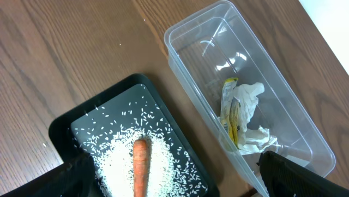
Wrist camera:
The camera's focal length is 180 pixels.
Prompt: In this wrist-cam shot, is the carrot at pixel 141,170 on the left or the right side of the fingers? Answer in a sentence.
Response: With respect to the fingers, the carrot at pixel 141,170 is located on the left.

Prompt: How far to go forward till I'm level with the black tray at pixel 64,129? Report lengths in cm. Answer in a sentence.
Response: In the gripper's forward direction, the gap from the tips to the black tray at pixel 64,129 measures 19.1 cm.

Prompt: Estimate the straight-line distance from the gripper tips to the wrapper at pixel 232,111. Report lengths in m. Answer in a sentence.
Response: The gap between the jaw tips and the wrapper at pixel 232,111 is about 0.227 m.

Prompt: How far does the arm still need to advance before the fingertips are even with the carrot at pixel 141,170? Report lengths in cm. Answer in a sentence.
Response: The forward offset of the carrot at pixel 141,170 from the gripper's fingertips along the gripper's axis is 15.5 cm.

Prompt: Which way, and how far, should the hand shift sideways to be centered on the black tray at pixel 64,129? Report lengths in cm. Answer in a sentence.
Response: Centering the tool tip on the black tray at pixel 64,129 calls for a sideways translation of 20.0 cm to the left.

